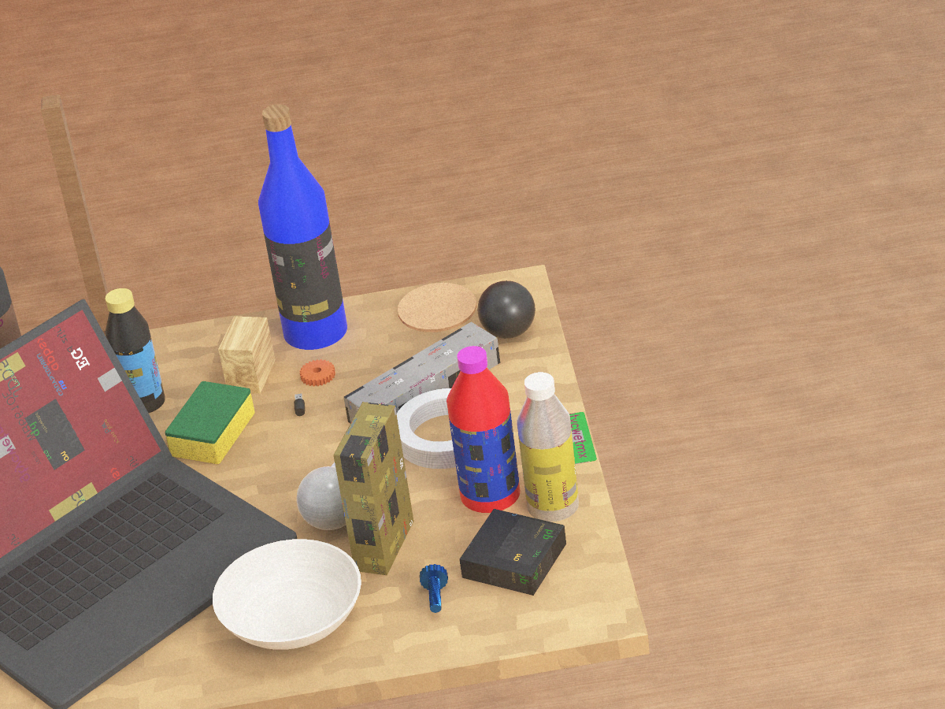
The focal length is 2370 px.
What's the distance to the gear @ (x=317, y=373) from the camera position?
2.71m
What's the distance to the bottle @ (x=482, y=436) from the camera position?
2.43m
What's the distance to the ball @ (x=321, y=499) from the camera position?
2.46m
